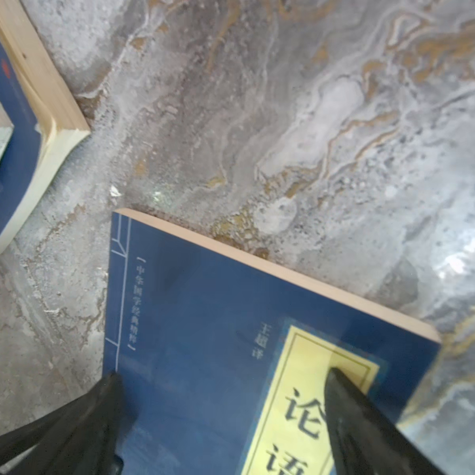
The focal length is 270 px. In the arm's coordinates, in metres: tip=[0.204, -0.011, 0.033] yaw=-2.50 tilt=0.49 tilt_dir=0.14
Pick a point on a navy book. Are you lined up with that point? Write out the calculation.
Navy book: at (228, 333)
Spot straight below the gripper: (246, 356)
Error right in the picture ≈ -0.008 m
Error up in the picture ≈ 0.007 m
Picture right, in the arm's axes = (cos(yaw), sin(yaw)) = (cos(-2.50), sin(-2.50)) = (-0.801, -0.598)
Picture up, in the arm's axes = (-sin(yaw), cos(yaw)) = (0.598, -0.801)
Move = error right · picture right + error up · picture up = -0.008 · (-0.801, -0.598) + 0.007 · (0.598, -0.801) = (0.011, -0.001) m
Goal = tip + move = (0.204, -0.011) + (0.011, -0.001) = (0.215, -0.012) m
Length of the move = √(0.011² + (-0.001)²) = 0.011 m
Lined up (within 0.02 m)? 0.011 < 0.02, so yes
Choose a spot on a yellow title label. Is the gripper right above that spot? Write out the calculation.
Yellow title label: at (289, 449)
Spot straight below the gripper: (246, 356)
Error right in the picture ≈ 0.019 m
Error up in the picture ≈ -0.036 m
Picture right, in the arm's axes = (cos(yaw), sin(yaw)) = (cos(-2.50), sin(-2.50)) = (-0.801, -0.598)
Picture up, in the arm's axes = (-sin(yaw), cos(yaw)) = (0.598, -0.801)
Move = error right · picture right + error up · picture up = 0.019 · (-0.801, -0.598) + (-0.036) · (0.598, -0.801) = (-0.037, 0.017) m
Goal = tip + move = (0.204, -0.011) + (-0.037, 0.017) = (0.167, 0.006) m
Length of the move = √((-0.037)² + 0.017²) = 0.041 m
Lined up (within 0.02 m)? 0.041 ≥ 0.02, so no
